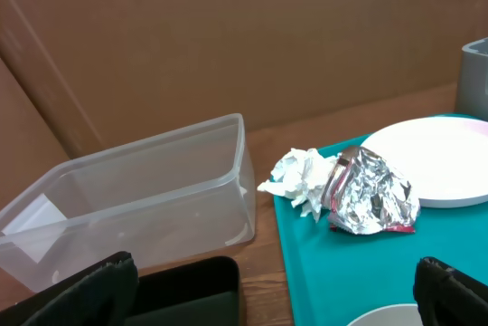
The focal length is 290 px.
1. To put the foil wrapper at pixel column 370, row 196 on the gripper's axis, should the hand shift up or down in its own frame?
The gripper should go down.
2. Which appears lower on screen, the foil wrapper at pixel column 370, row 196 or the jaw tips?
The jaw tips are lower in the image.
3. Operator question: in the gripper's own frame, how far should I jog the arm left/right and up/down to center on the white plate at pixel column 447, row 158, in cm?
You'd move 21.6 centimeters to the right and 8.5 centimeters down.
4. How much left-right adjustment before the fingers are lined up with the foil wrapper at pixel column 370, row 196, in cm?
Close to 9.7 centimeters to the right.
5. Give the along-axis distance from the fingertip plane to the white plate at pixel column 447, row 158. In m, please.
Looks like 0.264 meters.
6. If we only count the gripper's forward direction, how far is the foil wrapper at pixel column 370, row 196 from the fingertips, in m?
It's 0.186 meters.
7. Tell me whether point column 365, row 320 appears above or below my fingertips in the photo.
In the photo, point column 365, row 320 is below the fingertips.
